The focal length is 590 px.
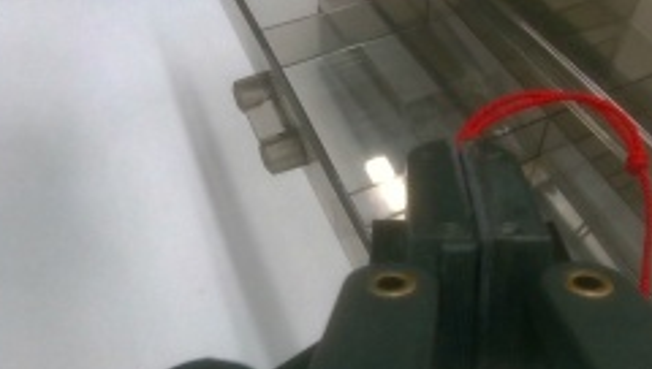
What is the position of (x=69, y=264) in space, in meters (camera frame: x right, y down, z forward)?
(-0.098, 0.031, 0.246)

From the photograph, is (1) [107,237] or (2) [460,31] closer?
(2) [460,31]

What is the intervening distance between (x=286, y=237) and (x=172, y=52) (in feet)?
0.430

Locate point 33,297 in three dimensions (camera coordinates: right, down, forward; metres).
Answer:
(-0.107, 0.041, 0.238)

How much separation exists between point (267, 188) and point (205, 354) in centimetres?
7.4

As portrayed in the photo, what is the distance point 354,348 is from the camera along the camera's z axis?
6.2 cm

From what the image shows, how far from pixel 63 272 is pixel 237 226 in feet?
0.218

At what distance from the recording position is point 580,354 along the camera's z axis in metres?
0.058

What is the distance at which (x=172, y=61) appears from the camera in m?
0.313

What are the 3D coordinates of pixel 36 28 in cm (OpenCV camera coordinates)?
(-15.3, -8.4, 33.4)

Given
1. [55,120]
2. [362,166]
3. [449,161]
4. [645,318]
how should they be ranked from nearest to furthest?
1. [645,318]
2. [449,161]
3. [362,166]
4. [55,120]

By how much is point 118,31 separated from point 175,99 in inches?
2.56

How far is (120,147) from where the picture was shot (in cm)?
28.0

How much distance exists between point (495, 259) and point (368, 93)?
0.213 metres

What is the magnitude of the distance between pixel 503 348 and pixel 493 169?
0.033 meters

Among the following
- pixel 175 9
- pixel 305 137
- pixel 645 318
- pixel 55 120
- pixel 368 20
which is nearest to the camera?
pixel 645 318

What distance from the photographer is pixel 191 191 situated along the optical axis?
0.864 feet

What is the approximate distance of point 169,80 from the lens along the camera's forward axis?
305mm

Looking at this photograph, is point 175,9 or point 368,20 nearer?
point 368,20

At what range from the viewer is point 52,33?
0.331m

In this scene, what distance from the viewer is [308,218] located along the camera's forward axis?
9.91 inches

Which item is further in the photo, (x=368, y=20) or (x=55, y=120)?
(x=55, y=120)

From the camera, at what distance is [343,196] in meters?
0.120
